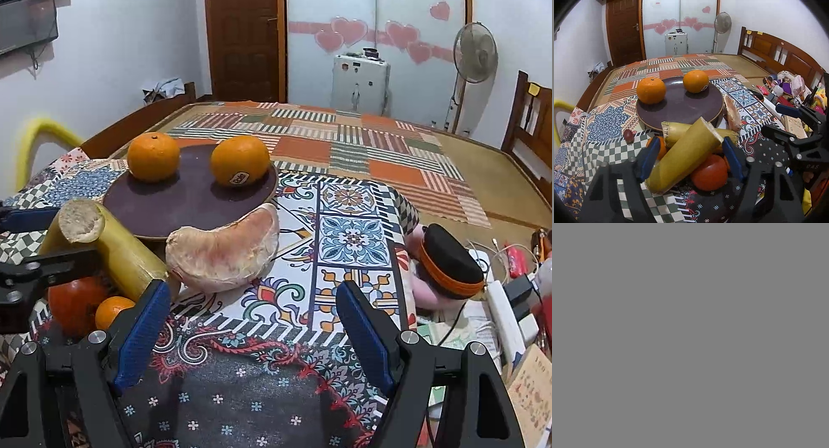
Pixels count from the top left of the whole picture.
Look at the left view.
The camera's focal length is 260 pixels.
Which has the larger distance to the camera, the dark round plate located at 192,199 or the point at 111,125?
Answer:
point at 111,125
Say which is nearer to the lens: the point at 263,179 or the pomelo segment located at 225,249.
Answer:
pomelo segment located at 225,249
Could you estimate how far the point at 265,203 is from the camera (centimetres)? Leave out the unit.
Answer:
21.8
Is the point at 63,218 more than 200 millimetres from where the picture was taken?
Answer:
No
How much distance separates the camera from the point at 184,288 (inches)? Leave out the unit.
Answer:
7.2
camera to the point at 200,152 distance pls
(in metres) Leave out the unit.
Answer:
0.335
